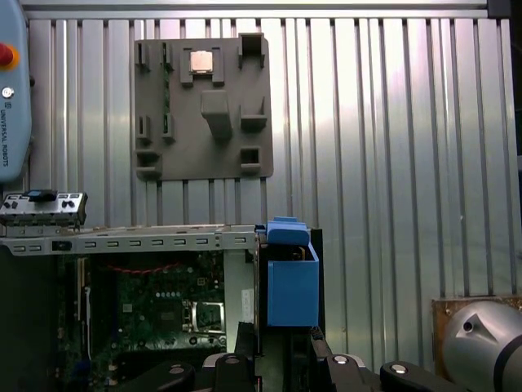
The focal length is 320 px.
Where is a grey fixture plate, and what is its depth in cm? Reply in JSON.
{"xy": [189, 139], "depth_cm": 48.6}
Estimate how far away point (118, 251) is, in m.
0.315
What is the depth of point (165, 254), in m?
0.332
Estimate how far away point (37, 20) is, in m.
0.491
